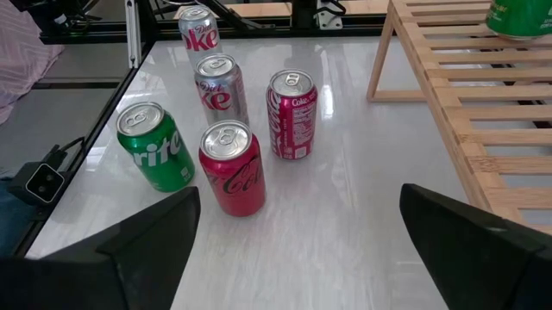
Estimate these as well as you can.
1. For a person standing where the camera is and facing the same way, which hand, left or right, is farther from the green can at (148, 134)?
right
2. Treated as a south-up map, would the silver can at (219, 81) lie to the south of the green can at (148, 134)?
yes
